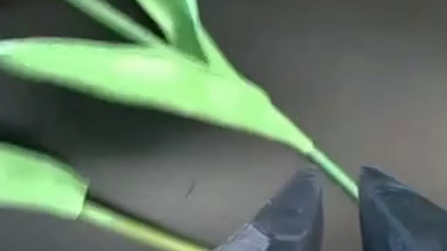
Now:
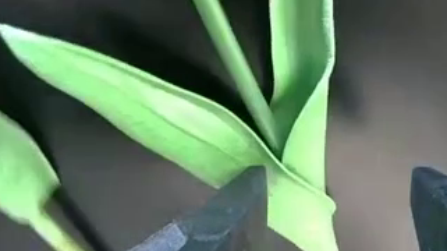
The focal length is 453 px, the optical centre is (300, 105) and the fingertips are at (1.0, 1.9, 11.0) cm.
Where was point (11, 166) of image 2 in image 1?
[53, 180]
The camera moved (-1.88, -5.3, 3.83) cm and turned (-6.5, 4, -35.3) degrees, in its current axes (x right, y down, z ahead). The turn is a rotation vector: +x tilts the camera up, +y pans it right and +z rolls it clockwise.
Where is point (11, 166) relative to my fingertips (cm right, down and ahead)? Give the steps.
Same point in image 1: (53, 180)
Lens distortion: small
With the camera's turn undone = (53, 180) rotated by (6.5, -4, 35.3) degrees = (28, -40)
Disparity in y = -40 - 166 = -206 px
Pixels from centre = -40 - 105 = -145 px
Depth = (focal length × move down - pixels from centre × move ahead) / disparity = (453 × (-5.3) - (-145) × 3.83) / (-206) = (-2400.9 - (-555.35)) / (-206) = -1845.55 / (-206) = 9.0 cm
Right of the camera = (x - centre x) × depth / focal length = (11 - 300) × 9.0 / 453 = -5.7 cm
Down from the camera = (y - centre y) × depth / focal length = (166 - 105) × 9.0 / 453 = 1.2 cm
Offset = (right, down, depth) - fingertips = (-5.7, 1.2, 9.0) - (1.0, 1.9, 11.0) = (-6.7, -0.7, -2.0) cm
Between the fingers? no
